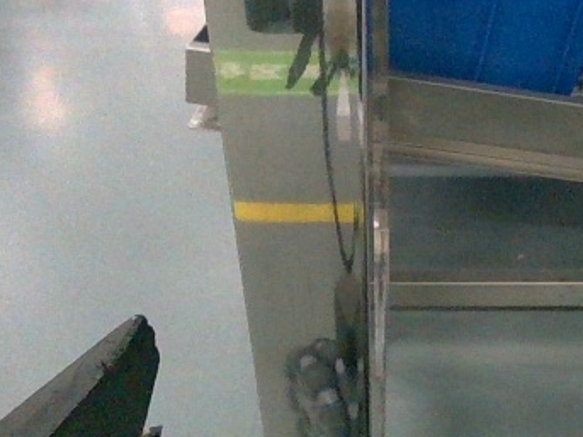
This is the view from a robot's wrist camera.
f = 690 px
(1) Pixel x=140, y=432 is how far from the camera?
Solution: Its depth is about 3.9 inches.
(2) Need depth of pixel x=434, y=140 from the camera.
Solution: Approximately 33.1 inches.
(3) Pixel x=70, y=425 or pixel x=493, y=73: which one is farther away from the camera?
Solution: Pixel x=493, y=73, I'd say.
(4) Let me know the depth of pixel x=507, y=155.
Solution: Around 33.1 inches.
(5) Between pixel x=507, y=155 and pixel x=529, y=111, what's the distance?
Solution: They're about 2.6 inches apart.
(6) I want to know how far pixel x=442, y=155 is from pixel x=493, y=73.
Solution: Around 4.8 inches, point to point.
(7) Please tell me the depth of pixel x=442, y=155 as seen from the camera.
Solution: Looks like 33.8 inches.
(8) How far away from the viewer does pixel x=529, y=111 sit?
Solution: I'd say 31.6 inches.
